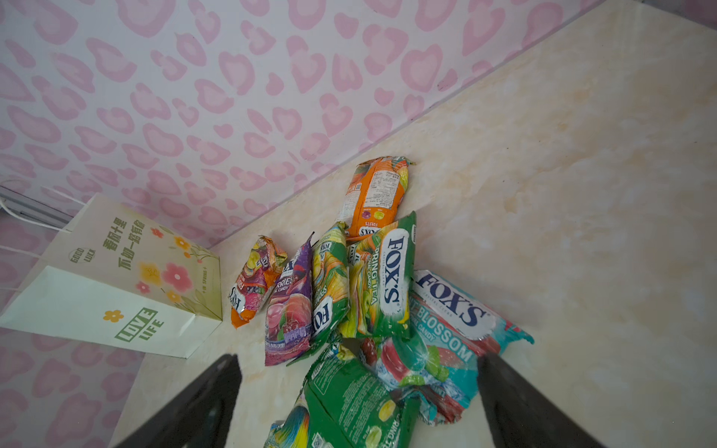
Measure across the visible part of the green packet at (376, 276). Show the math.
Real size ≈ 12.4 cm
Endpoints: (373, 336), (379, 229)
Size in pixels = sqrt((379 - 373)^2 + (336 - 229)^2) = 107 px
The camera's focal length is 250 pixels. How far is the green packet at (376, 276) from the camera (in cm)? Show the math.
Distance = focal length * real size / size in pixels = 250 * 12.4 / 107 = 29.0 cm
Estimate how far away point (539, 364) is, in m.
0.215
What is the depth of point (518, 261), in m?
0.262
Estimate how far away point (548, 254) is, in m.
0.250
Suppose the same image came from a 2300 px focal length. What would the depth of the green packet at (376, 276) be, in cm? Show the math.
Distance = focal length * real size / size in pixels = 2300 * 12.4 / 107 = 266.5 cm
